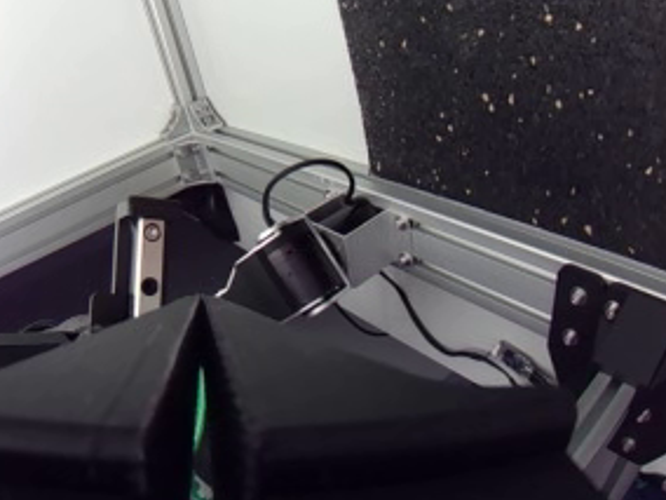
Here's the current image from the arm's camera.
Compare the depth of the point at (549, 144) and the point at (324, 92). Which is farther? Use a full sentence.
Checking the point at (549, 144) against the point at (324, 92), the farther from the camera turns out to be the point at (324, 92).

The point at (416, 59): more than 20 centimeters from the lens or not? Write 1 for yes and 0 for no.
1

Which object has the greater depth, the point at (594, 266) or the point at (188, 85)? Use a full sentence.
Comparing the point at (188, 85) and the point at (594, 266), the more distant object is the point at (188, 85).

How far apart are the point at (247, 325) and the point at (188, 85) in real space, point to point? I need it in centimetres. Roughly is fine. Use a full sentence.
The direct distance between the point at (247, 325) and the point at (188, 85) works out to 71 centimeters.

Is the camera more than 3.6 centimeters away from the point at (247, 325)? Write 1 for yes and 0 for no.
1

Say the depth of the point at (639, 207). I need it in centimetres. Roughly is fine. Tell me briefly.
The depth of the point at (639, 207) is 31 centimeters.

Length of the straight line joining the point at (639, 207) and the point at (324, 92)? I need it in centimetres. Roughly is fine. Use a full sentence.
The segment joining the point at (639, 207) and the point at (324, 92) has a length of 33 centimeters.

